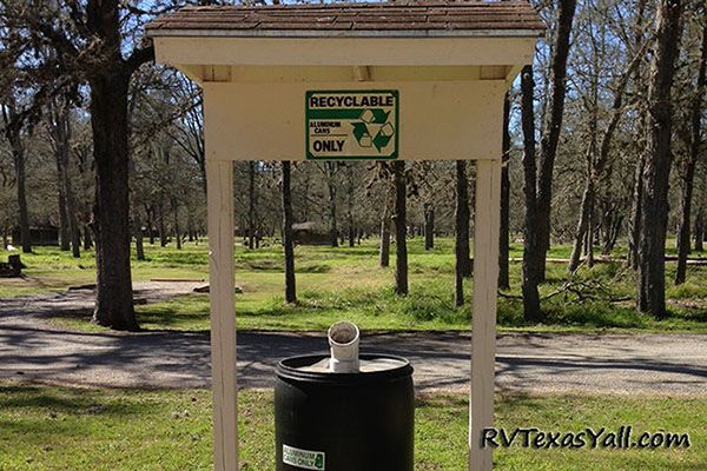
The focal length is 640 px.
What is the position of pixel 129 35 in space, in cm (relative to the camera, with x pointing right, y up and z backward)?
(-444, 395, -1270)

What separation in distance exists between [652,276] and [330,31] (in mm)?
11896

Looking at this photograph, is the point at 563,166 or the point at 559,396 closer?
the point at 559,396

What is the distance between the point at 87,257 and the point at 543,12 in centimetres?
2814

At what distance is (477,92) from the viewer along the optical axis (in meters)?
3.62

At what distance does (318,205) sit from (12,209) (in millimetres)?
22583

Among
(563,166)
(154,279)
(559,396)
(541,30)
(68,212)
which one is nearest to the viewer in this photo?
(541,30)

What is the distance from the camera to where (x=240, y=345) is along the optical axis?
33.4 ft

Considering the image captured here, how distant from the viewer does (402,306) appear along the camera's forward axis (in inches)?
617

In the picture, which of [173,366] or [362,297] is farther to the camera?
[362,297]

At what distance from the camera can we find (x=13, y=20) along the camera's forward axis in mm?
10852

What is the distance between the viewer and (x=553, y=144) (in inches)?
701

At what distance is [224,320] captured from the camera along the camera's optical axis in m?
3.82

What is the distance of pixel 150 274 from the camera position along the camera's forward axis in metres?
27.1

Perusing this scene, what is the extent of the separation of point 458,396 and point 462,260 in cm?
923

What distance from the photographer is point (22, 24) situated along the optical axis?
1095cm

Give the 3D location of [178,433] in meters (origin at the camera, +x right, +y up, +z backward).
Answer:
(-1.56, -1.77, -5.71)

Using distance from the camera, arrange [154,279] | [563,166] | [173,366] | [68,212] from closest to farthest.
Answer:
1. [173,366]
2. [154,279]
3. [563,166]
4. [68,212]

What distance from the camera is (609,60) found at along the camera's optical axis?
931 inches

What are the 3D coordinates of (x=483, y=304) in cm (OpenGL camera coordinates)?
(76, -40, -372)

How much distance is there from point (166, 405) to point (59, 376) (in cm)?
227

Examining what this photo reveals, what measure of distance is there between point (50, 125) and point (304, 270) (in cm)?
1853

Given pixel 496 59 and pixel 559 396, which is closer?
pixel 496 59
